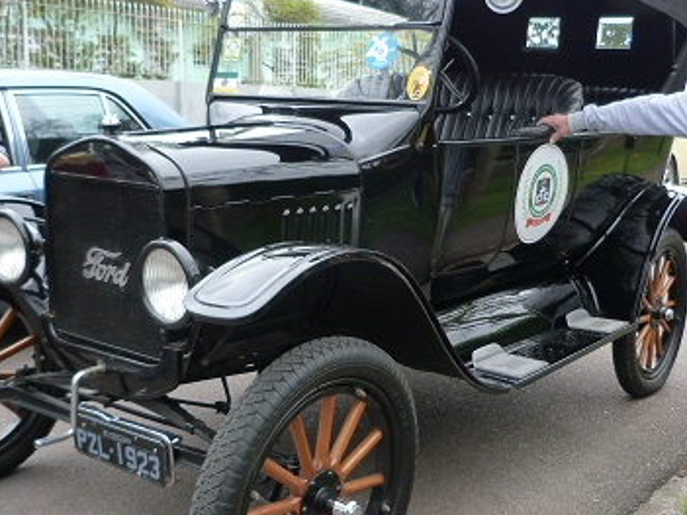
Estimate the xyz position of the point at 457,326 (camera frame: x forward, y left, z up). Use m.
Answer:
(4.13, -0.48, -0.29)

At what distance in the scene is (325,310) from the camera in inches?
130

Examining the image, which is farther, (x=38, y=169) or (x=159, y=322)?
(x=38, y=169)

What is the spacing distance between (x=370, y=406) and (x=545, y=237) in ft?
6.76

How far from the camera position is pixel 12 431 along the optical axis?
3924mm

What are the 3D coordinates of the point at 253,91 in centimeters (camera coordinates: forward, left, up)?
(436, 40, 74)

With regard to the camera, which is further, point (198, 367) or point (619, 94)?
point (619, 94)

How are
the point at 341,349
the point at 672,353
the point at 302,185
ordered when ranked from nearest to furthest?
the point at 341,349 < the point at 302,185 < the point at 672,353

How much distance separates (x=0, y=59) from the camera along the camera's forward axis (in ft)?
39.6

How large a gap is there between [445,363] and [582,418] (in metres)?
1.62

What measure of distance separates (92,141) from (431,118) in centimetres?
130

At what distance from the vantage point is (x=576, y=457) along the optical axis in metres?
4.24

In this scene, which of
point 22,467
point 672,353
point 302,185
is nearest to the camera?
point 302,185

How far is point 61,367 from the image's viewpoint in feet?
11.6

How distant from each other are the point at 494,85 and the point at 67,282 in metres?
2.56

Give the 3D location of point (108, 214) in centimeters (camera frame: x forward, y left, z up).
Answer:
(318, 76, 14)

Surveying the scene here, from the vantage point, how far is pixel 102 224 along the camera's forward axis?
3.21 metres

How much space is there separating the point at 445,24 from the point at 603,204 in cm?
160

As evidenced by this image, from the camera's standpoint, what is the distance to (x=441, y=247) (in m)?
3.97

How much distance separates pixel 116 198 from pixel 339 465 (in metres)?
1.11

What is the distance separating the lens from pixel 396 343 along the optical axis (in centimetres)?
342

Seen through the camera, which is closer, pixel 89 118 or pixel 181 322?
pixel 181 322

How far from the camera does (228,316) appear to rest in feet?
8.20
